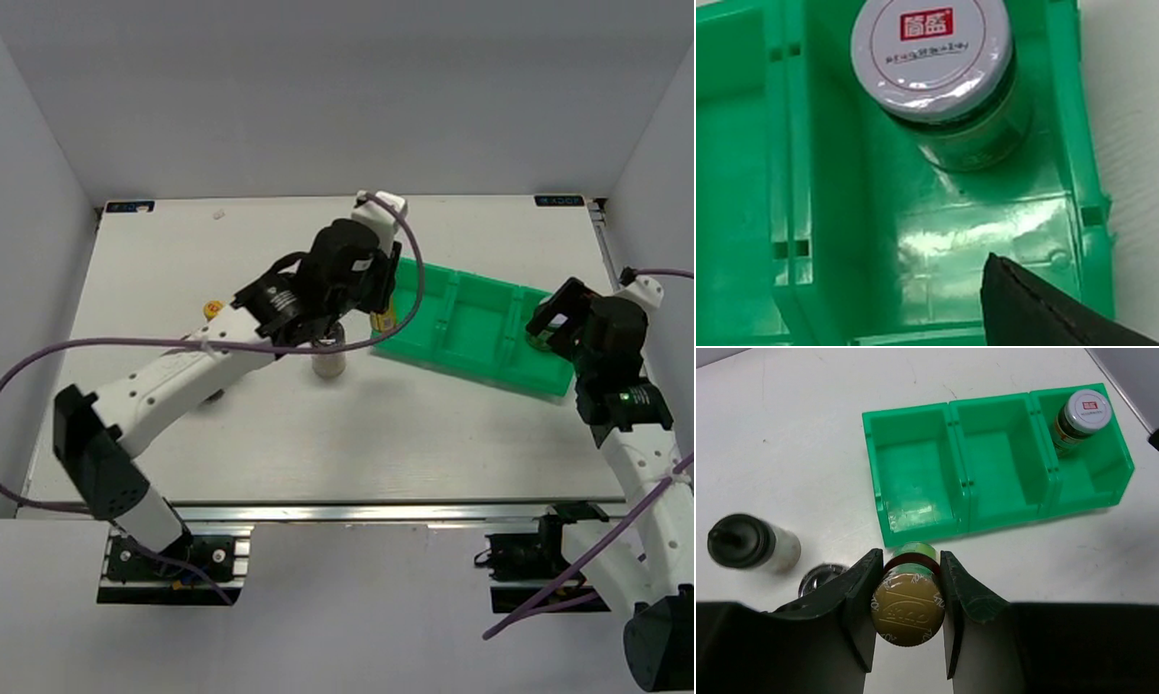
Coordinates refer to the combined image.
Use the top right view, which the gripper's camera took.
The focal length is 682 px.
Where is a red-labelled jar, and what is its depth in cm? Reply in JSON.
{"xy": [935, 51], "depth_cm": 25.3}
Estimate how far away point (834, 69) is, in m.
0.322
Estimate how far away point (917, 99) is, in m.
0.252
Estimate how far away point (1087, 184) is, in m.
0.243
